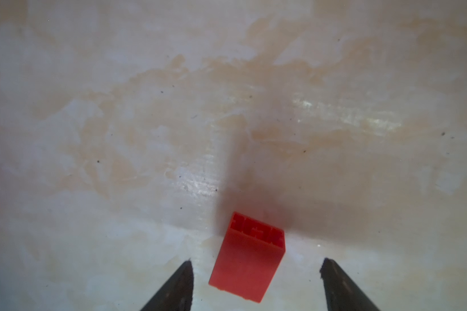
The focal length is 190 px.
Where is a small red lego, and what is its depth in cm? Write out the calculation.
Location: (252, 251)
Edges: (236, 294), (262, 223)
Span in the image = √((262 - 236)² + (294 - 223)²) = 76 px
Physical span ≈ 4.0 cm
Depth = focal length × physical span / span in the image = 190 × 4.0 / 76 = 10.0 cm
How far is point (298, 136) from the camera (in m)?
0.09
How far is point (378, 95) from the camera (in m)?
0.09
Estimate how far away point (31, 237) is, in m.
0.13
